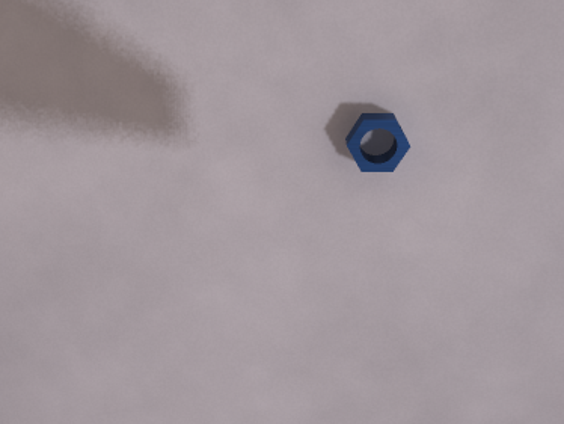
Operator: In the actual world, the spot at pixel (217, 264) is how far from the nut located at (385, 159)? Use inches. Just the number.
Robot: 2.6
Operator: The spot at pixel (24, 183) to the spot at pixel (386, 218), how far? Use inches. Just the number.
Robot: 4.7
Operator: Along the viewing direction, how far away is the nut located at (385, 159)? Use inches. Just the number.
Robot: 8.7
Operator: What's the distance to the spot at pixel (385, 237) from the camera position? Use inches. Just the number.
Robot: 9.3
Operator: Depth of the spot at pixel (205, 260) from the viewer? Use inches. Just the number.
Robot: 9.6
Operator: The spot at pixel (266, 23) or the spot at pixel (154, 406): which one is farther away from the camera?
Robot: spot at pixel (154, 406)
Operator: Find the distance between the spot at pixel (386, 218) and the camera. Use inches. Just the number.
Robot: 9.2
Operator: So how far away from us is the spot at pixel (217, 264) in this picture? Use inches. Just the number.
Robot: 9.6
